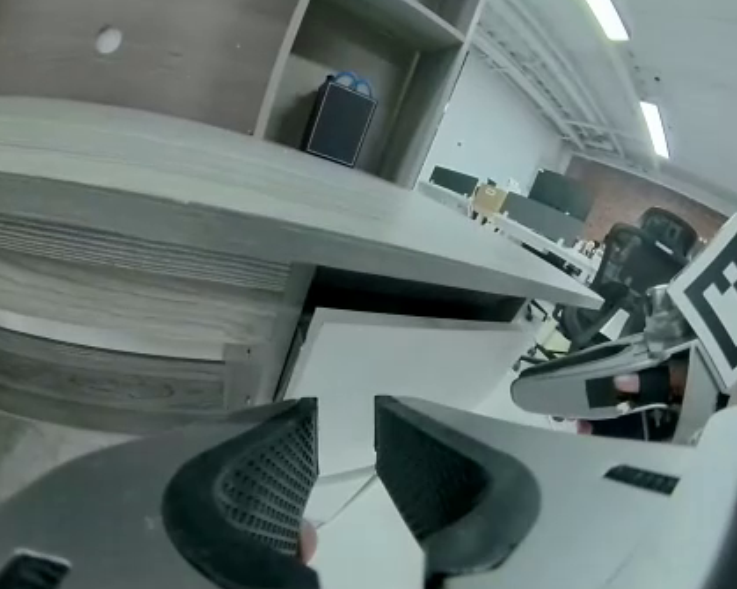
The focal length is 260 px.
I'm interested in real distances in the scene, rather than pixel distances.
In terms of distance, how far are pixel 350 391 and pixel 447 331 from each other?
67mm

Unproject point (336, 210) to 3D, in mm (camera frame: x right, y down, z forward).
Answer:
(-12, -31, 94)

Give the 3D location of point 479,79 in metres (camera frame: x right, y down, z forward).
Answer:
(1.580, -2.909, 2.879)

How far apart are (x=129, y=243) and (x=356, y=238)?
9.1 centimetres

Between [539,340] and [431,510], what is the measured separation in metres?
2.316

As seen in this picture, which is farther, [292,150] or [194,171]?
[292,150]

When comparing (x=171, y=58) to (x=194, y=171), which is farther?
(x=171, y=58)

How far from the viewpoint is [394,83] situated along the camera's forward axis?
16.89 inches

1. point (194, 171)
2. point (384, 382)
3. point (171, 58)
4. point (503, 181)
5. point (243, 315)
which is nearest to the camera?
point (194, 171)

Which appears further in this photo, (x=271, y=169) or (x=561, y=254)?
(x=561, y=254)

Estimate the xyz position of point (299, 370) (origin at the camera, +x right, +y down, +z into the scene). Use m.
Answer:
(-0.034, 0.039, 0.130)

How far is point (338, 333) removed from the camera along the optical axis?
0.122 m

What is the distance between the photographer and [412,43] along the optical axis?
36.5 centimetres

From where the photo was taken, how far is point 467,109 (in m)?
3.082

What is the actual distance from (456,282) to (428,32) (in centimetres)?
47.3

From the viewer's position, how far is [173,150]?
93 millimetres

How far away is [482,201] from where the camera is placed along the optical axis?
8.262 ft

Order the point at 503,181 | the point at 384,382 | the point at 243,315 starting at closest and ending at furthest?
1. the point at 243,315
2. the point at 384,382
3. the point at 503,181

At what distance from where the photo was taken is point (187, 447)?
63 millimetres

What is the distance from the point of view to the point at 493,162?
12.078ft

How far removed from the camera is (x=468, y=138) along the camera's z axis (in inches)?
131.16

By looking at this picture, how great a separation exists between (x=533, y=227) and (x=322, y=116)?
234.3 centimetres

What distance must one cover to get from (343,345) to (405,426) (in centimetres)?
4.9
